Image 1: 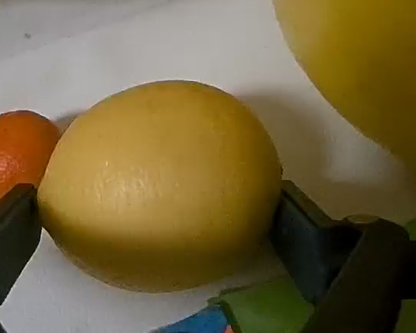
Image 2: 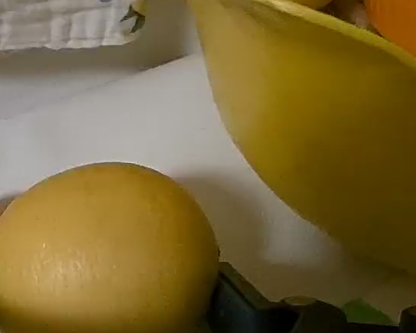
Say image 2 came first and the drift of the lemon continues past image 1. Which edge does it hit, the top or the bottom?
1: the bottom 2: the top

2

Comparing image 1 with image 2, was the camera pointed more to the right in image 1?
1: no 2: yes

1

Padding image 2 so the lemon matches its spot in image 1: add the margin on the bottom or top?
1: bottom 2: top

1

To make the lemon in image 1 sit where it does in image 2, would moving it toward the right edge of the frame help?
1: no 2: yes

1

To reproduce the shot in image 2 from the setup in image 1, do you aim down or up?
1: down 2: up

2

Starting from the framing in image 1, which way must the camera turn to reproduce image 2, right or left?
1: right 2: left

1

